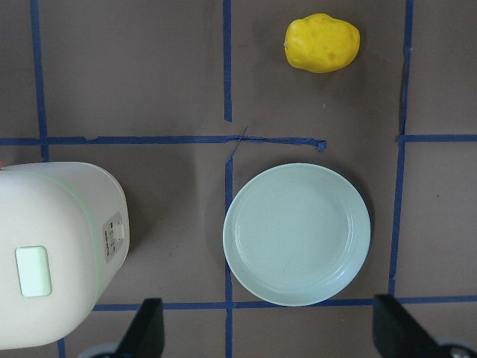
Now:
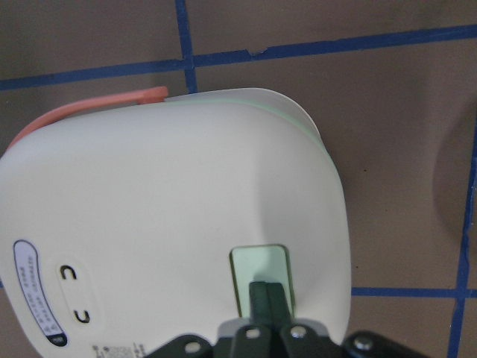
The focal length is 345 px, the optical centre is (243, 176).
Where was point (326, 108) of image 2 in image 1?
[136, 177]
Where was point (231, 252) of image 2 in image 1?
[17, 251]
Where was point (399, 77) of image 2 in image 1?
[179, 161]
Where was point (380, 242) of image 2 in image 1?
[174, 268]
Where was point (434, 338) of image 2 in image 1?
[215, 341]
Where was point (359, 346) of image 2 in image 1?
on the gripper
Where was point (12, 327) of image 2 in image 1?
out of view
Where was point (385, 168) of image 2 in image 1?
[174, 218]
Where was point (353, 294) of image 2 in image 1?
[161, 308]
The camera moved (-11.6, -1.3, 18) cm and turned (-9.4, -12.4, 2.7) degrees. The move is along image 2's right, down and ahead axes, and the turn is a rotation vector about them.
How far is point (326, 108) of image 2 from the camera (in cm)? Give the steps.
In image 1: (136, 177)
Lens distortion: small
Without the rotation = (136, 177) rotated by (9.4, 12.4, -2.7) degrees = (212, 124)
Parallax in x = 212 - 326 = -114 px
Pixels from centre = 212 - 243 = -31 px
Depth = (focal length * move right - pixels from centre * move ahead) / parallax = (345 * (-11.6) - (-31) * 18) / (-114) = (-4002 - (-558)) / (-114) = -3444 / (-114) = 30.2 cm
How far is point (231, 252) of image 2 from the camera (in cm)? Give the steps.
In image 1: (17, 251)
Lens distortion: small
Without the rotation = (17, 251) rotated by (9.4, 12.4, -2.7) degrees = (117, 196)
Parallax in x = 117 - 231 = -114 px
Pixels from centre = 117 - 243 = -126 px
Depth = (focal length * move right - pixels from centre * move ahead) / parallax = (345 * (-11.6) - (-126) * 18) / (-114) = (-4002 - (-2268)) / (-114) = -1734 / (-114) = 15.2 cm
